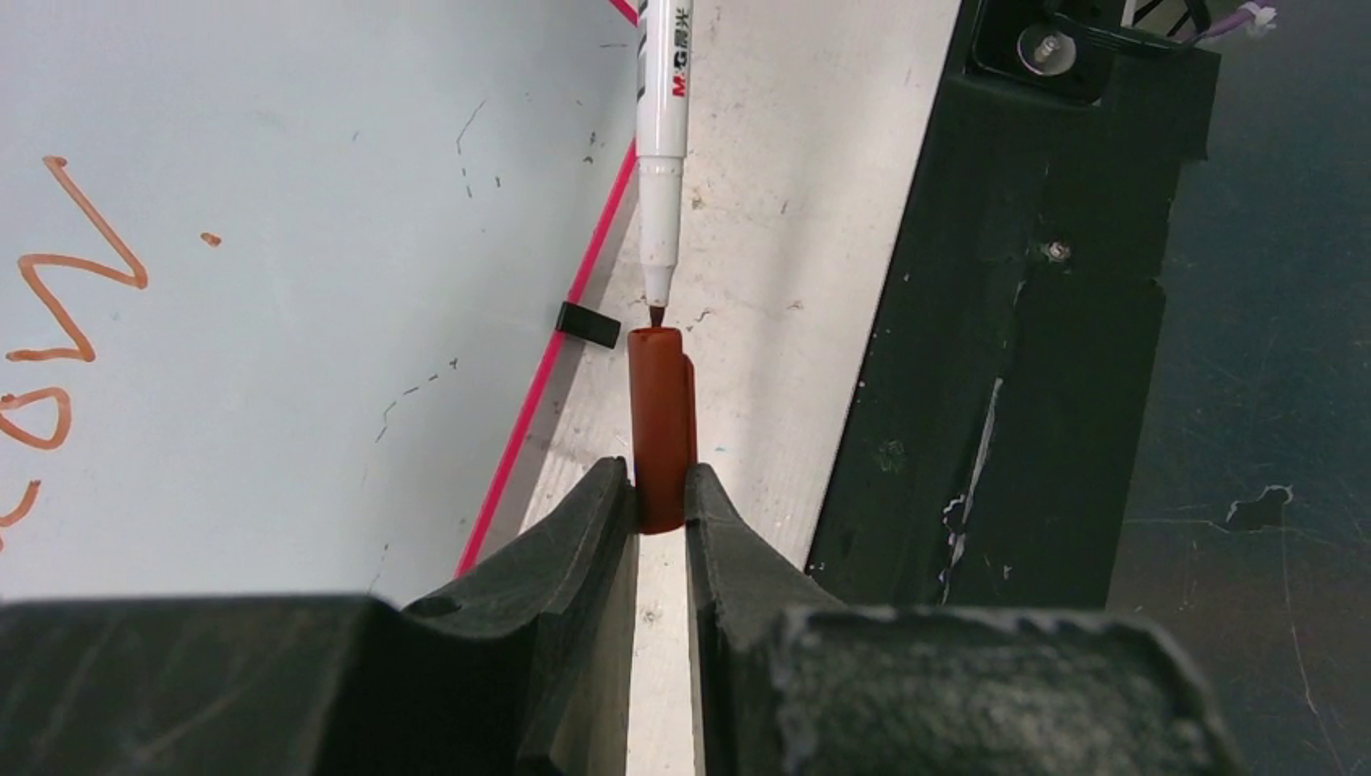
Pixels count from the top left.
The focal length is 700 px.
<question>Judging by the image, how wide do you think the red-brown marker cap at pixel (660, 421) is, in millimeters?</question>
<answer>I'd estimate 13mm.</answer>
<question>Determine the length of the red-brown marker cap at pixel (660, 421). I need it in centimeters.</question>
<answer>About 4.1cm, I think.</answer>
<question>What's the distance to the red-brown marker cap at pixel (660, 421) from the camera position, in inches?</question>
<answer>About 5.5in from the camera.</answer>
